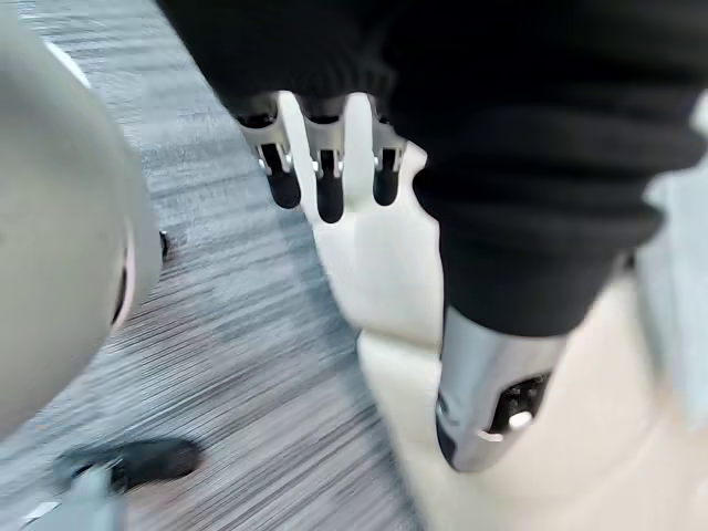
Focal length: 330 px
Estimate the camera's range to the point at (575, 125). In inches, please. Digits only. 1.8
The point at (38, 249) — depth? In inches, please. Digits only. 5.8
As seen in the photo, which lies farther from the camera: the point at (68, 478) or the point at (331, 216)? point at (68, 478)
